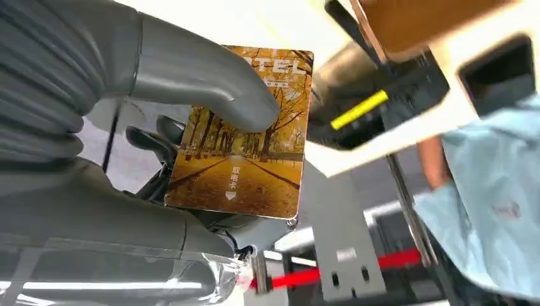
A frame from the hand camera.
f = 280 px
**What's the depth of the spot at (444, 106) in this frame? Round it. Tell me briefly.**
47 cm, roughly.

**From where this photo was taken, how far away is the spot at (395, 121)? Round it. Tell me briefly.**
Approximately 40 cm.

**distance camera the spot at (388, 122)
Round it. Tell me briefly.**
Maybe 40 cm.

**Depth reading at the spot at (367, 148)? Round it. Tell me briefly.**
Close to 55 cm.

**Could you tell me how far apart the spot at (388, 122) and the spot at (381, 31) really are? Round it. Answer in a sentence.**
It's about 23 cm.

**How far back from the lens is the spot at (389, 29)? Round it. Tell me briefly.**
Estimated at 19 cm.

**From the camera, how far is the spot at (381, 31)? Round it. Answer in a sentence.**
It's about 19 cm away.

